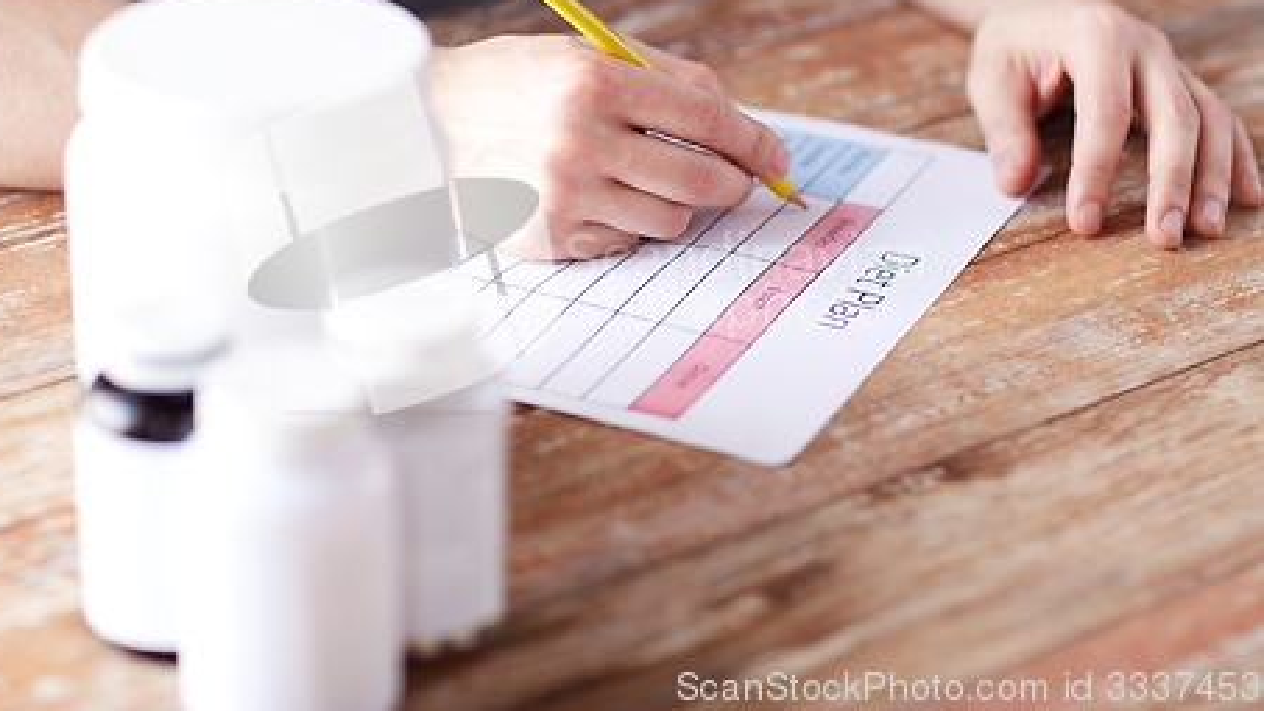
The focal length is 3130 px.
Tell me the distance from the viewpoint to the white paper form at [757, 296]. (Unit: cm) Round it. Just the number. 115
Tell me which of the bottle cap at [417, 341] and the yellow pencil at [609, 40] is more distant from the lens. yellow pencil
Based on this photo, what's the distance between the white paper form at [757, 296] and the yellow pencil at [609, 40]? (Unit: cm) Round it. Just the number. 12
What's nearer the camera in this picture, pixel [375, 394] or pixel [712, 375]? pixel [375, 394]
